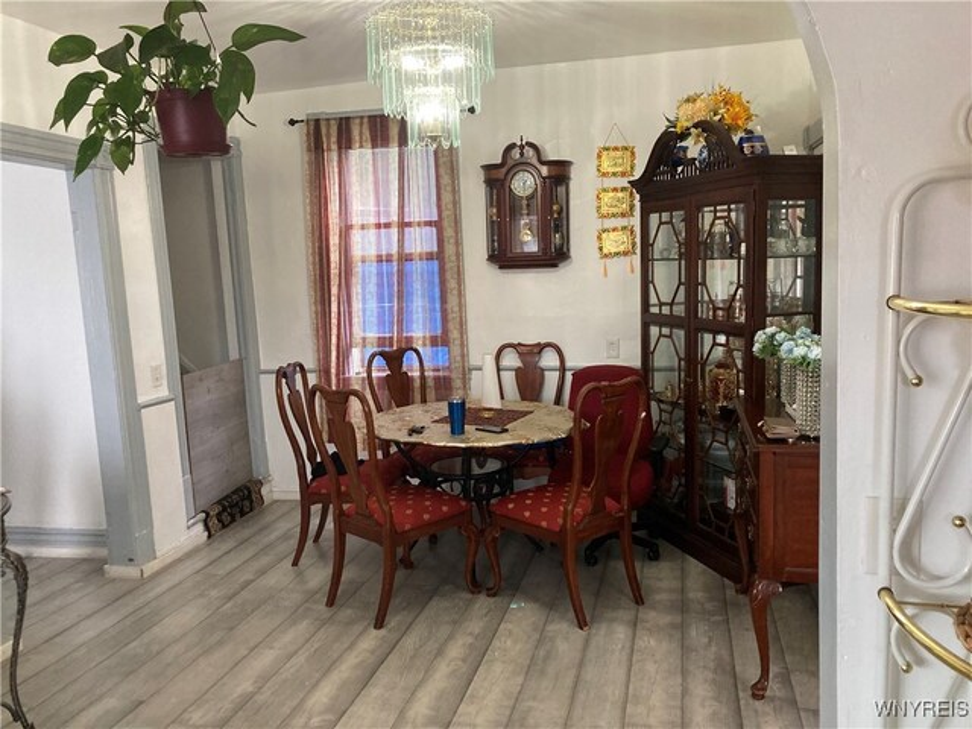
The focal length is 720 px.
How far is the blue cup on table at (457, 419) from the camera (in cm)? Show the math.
Edges: (456, 397), (456, 436)
Actual span ≈ 17.1 cm
Span in pixels = 436 - 397 = 39 px
Distance = focal length · actual span / span in pixels = 720 · 17.1 / 39 = 315.7 cm
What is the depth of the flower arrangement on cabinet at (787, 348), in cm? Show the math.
Edges: (754, 335), (822, 353)
Actual span ≈ 22.9 cm
Span in pixels = √((822 - 754)² + (353 - 335)²) = 70 px
Distance = focal length · actual span / span in pixels = 720 · 22.9 / 70 = 235.5 cm
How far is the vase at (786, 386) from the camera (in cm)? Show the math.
Edges: (786, 362), (787, 405)
Actual span ≈ 15.4 cm
Span in pixels = √((787 - 786)² + (405 - 362)²) = 43 px
Distance = focal length · actual span / span in pixels = 720 · 15.4 / 43 = 257.9 cm
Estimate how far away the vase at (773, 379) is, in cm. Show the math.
Edges: (772, 358), (772, 398)
Actual span ≈ 16.5 cm
Span in pixels = 398 - 358 = 40 px
Distance = focal length · actual span / span in pixels = 720 · 16.5 / 40 = 297.0 cm
